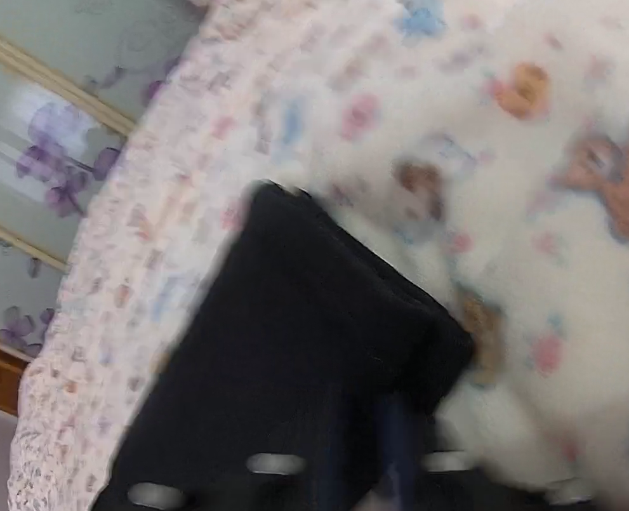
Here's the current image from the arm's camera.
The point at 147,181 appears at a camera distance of 64 centimeters.
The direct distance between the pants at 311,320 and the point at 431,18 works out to 17 centimeters.
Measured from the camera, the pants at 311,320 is 15 centimeters away.
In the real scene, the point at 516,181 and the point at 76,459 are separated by 56 centimeters, point to point.
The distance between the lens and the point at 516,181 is 11 centimeters.
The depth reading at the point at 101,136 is 183 centimeters.
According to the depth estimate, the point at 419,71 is 17 centimeters from the camera.
